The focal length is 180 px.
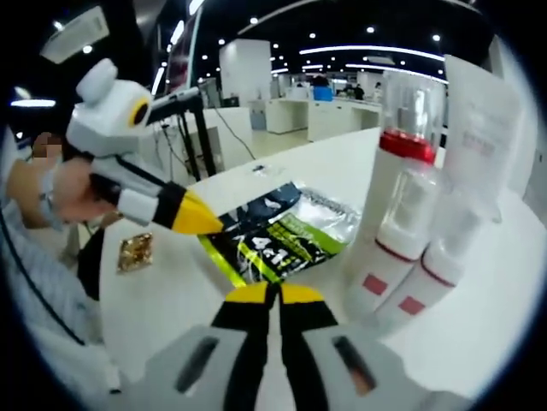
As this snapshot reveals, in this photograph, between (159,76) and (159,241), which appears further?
(159,76)

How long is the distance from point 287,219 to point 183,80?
402 millimetres

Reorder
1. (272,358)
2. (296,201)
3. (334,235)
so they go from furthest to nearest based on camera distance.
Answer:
(296,201) > (334,235) > (272,358)

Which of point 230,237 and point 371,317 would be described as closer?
point 371,317

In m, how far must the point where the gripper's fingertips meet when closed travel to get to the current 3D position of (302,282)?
0.036

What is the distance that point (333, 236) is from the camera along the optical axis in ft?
0.555

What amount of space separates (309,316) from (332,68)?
6.086 meters

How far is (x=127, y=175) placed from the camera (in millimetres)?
109

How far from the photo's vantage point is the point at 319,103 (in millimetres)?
2268

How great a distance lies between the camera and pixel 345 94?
13.556 ft

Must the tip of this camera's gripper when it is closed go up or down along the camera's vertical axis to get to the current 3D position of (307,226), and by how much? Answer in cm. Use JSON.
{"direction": "up", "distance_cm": 3.2}

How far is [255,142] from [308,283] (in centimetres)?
299.7

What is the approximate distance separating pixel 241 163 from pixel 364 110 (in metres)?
1.906

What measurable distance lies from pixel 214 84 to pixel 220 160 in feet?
10.633

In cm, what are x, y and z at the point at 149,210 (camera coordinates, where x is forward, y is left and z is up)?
(11.6, 9.7, -0.5)

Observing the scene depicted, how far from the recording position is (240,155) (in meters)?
2.000

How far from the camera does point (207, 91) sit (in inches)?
146.12

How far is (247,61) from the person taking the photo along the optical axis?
293.5 centimetres

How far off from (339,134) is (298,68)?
3.787 meters

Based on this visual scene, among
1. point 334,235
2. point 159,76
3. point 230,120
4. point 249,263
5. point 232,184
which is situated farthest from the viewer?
point 159,76

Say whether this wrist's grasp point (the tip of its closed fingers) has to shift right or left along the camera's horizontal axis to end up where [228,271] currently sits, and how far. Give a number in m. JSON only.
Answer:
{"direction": "left", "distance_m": 0.050}

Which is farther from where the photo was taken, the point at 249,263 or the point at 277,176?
the point at 277,176

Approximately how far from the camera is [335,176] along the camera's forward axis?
32.2 centimetres

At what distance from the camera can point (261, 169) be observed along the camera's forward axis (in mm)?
358

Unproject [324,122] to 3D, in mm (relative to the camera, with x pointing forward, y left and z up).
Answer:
(2370, -738, 1188)

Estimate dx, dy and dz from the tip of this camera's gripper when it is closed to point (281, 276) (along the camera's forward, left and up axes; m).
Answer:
(0.010, 0.005, -0.004)

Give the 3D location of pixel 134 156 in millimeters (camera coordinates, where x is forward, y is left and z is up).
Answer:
(140, 145, 49)
